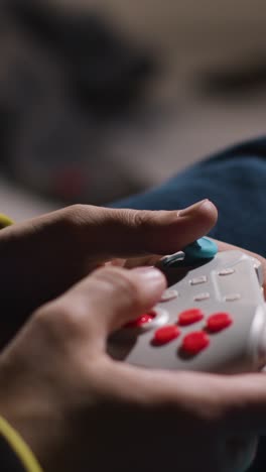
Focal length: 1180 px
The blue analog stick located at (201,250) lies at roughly 57.1 cm from the camera.
